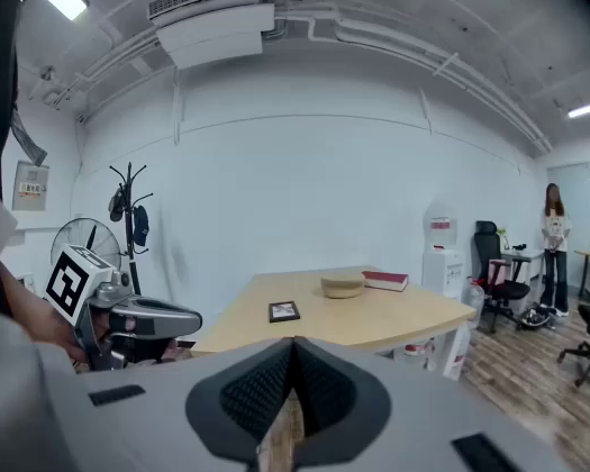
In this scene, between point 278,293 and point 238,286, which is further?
point 238,286

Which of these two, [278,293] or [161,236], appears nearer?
[278,293]

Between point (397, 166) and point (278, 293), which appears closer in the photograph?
point (278, 293)

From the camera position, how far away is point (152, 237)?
4.444ft

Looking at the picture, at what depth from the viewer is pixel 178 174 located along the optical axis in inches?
53.83

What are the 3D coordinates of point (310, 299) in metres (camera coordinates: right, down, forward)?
(0.075, 0.299, 0.763)

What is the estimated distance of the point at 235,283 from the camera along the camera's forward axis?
138.9cm

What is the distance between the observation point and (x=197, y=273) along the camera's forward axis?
1375mm

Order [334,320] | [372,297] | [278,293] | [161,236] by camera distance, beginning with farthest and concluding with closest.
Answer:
[161,236], [278,293], [372,297], [334,320]

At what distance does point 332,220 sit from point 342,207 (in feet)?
0.488

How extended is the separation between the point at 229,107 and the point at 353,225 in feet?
5.293

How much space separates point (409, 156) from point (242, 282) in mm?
2014

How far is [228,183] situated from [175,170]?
1.880 feet

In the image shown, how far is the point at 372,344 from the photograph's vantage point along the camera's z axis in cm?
40.9

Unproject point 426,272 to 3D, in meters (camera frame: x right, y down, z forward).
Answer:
(1.299, 0.333, 1.406)

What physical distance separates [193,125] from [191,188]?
65.8cm

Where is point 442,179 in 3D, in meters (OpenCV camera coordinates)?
(1.586, -0.651, 1.481)

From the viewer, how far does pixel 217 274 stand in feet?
4.536

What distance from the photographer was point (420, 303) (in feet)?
1.906

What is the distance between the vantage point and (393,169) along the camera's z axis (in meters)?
1.456

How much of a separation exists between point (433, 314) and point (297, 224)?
1.118m

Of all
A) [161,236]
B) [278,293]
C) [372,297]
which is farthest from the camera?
[161,236]

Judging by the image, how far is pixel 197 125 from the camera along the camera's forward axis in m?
1.377
